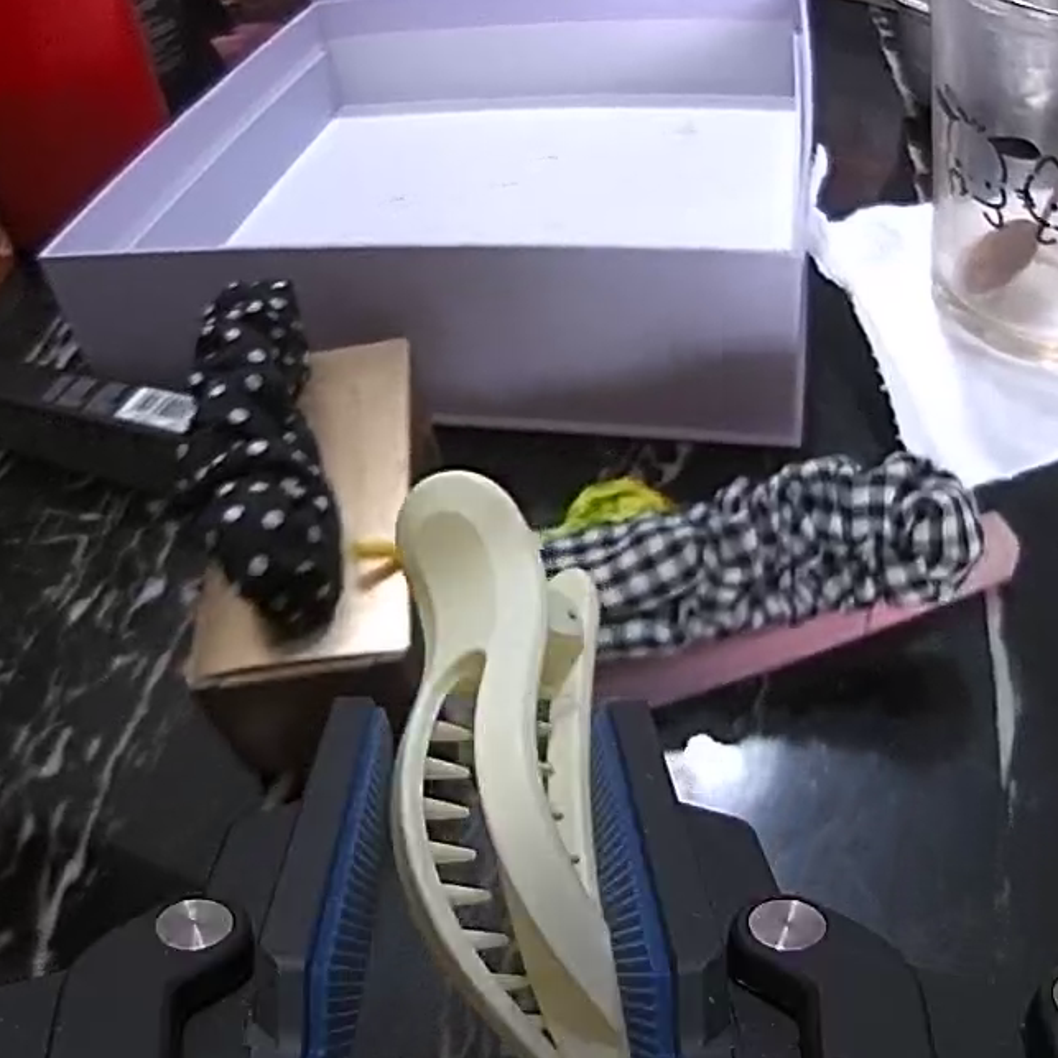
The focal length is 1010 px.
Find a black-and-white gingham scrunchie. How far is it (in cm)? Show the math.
Location: (818, 537)
Edges: (750, 480), (777, 624)
Size in the image = √((777 − 750)² + (624 − 480)²) = 147 px
Physical size ≈ 2.9 cm
Depth = focal length × physical size ÷ size in the image = 1010 × 2.9 ÷ 147 = 19.9 cm
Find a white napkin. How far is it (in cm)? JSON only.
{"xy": [983, 412], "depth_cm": 25.3}
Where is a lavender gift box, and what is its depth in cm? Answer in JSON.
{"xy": [525, 143], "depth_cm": 40.1}
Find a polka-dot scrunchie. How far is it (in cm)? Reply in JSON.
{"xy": [260, 501], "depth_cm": 18.6}
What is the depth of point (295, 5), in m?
0.477
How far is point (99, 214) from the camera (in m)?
0.309
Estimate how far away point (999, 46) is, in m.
0.208
